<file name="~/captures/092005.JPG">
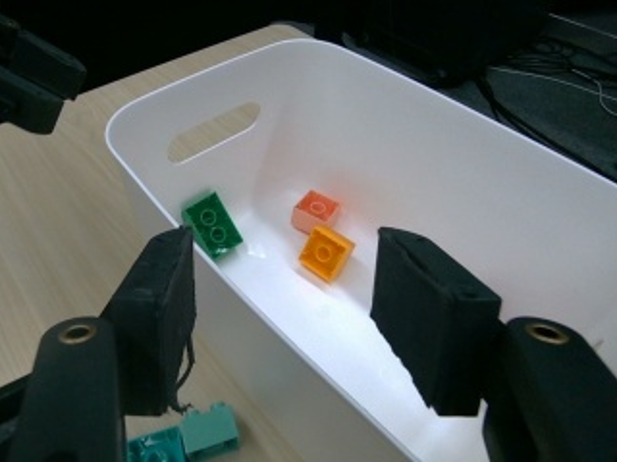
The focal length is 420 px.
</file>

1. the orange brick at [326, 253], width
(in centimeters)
About 3 centimetres.
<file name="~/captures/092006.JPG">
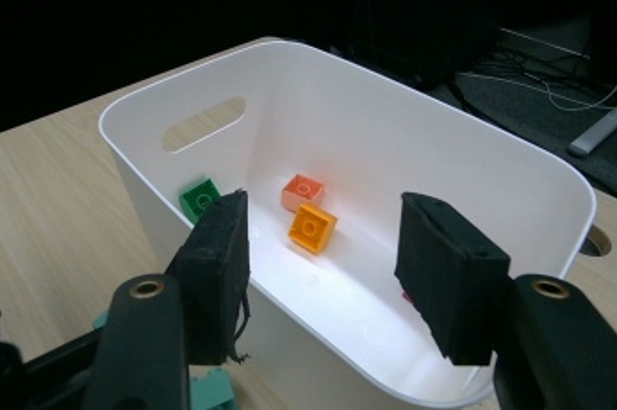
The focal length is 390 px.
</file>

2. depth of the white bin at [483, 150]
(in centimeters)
Around 25 centimetres.
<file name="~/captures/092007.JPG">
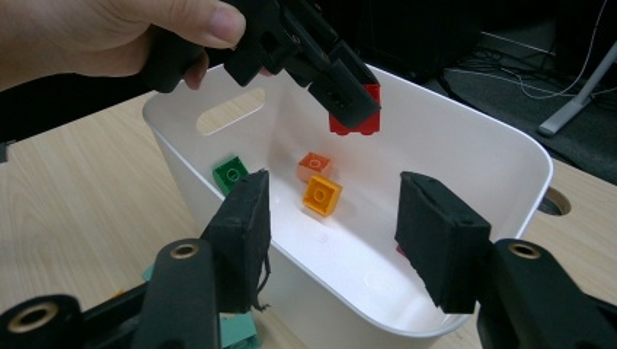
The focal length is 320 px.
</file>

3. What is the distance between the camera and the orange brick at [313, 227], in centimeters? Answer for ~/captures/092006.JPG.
34 centimetres or so.
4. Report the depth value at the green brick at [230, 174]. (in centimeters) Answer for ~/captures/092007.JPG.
Estimated at 34 centimetres.
